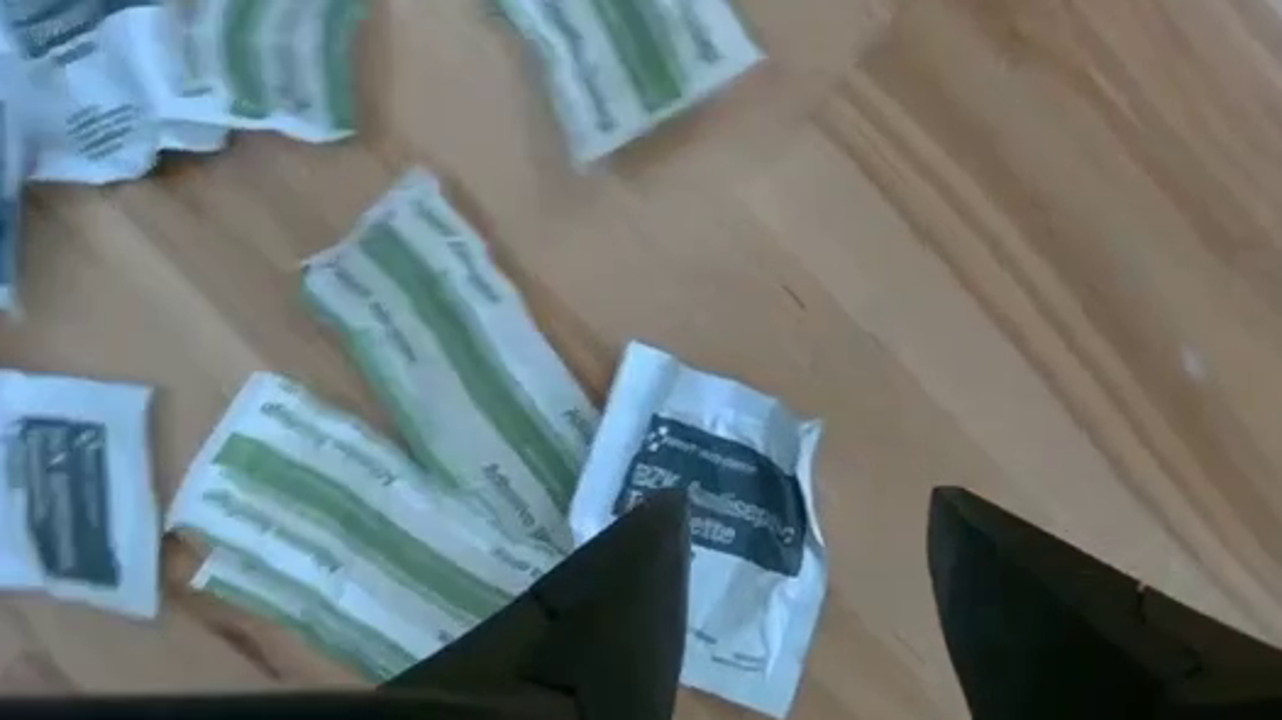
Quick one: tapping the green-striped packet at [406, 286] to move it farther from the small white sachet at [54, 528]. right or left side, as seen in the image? Left.
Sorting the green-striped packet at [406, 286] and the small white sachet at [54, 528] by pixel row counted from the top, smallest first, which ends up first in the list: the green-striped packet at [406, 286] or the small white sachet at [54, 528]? The green-striped packet.
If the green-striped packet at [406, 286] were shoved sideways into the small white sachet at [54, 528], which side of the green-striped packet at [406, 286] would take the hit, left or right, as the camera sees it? Left.
